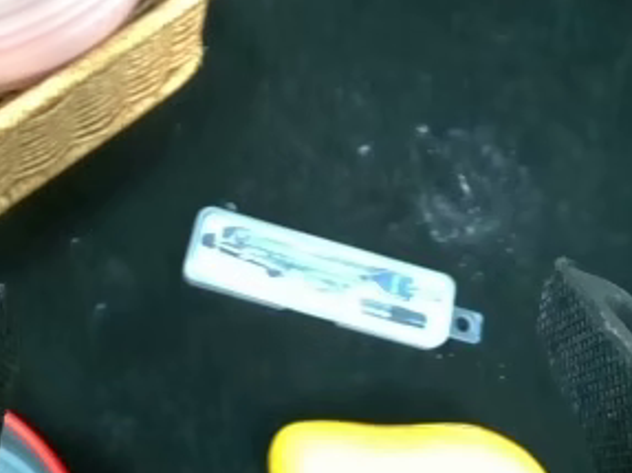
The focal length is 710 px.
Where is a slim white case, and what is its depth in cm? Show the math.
Position in the image: (256, 260)
Endpoints: (192, 242), (452, 316)
Span in pixels = √((452 - 192)² + (316 - 242)²) = 270 px
Physical span ≈ 12.6 cm
Depth = focal length × physical span / span in pixels = 710 × 12.6 / 270 = 33.1 cm
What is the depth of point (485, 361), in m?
0.341
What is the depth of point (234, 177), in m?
0.347
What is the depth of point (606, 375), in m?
0.104
